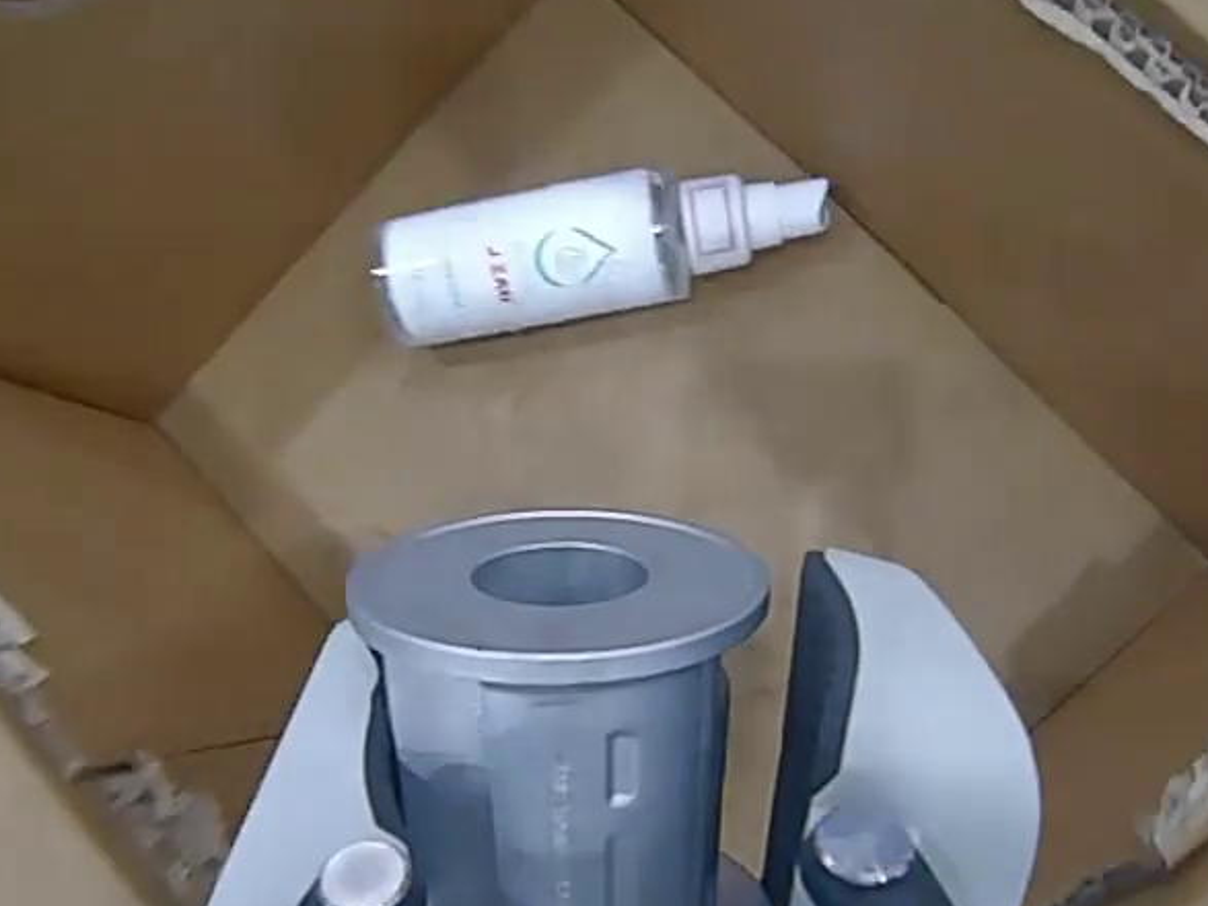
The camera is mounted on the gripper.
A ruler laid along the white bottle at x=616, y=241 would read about 0.139 metres.
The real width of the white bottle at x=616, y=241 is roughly 0.039 metres.
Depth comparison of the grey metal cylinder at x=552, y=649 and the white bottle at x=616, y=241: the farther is the white bottle.
